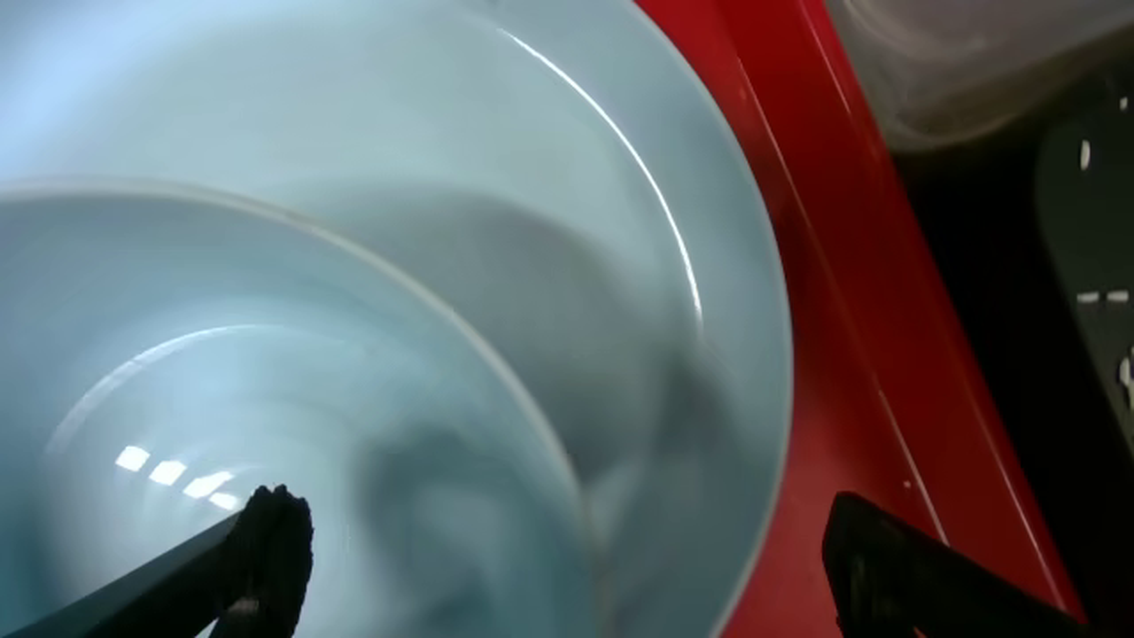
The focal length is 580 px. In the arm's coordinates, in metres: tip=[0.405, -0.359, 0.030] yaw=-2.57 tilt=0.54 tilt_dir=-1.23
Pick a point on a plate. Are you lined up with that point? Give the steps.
Plate: at (493, 133)
Spot straight below the gripper: (546, 489)
Offset right in the picture ≈ -0.012 m
Offset up in the picture ≈ 0.074 m
Picture right, in the arm's axes = (cos(yaw), sin(yaw)) = (cos(-2.57), sin(-2.57)) = (-0.841, -0.541)
Picture up, in the arm's axes = (-sin(yaw), cos(yaw)) = (0.541, -0.841)
Move = offset right × picture right + offset up × picture up = -0.012 × (-0.841, -0.541) + 0.074 × (0.541, -0.841) = (0.050, -0.056) m
New position = tip + move = (0.405, -0.359) + (0.050, -0.056) = (0.455, -0.415) m
Distance to move = √(0.050² + (-0.056)²) = 0.075 m
Lined up (within 0.02 m)? 0.075 ≥ 0.02, so no
